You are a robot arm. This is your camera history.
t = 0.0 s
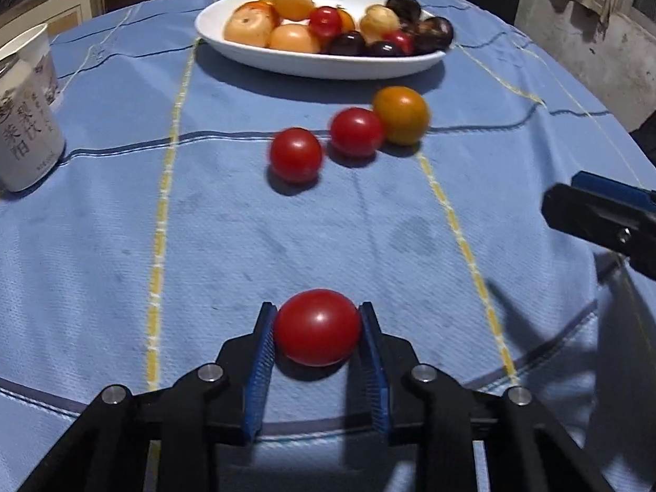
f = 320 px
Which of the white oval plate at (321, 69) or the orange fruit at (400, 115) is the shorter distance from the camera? The orange fruit.
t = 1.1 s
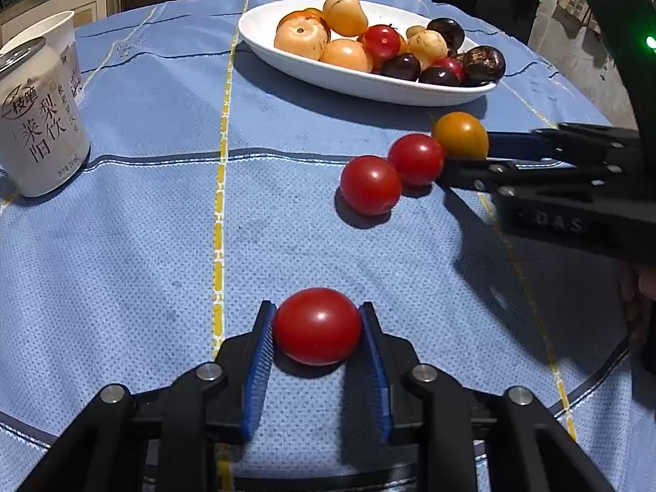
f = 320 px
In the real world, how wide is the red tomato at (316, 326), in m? 0.031 meters.
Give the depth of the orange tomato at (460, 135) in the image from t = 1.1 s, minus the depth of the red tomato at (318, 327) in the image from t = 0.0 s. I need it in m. 0.068 meters.
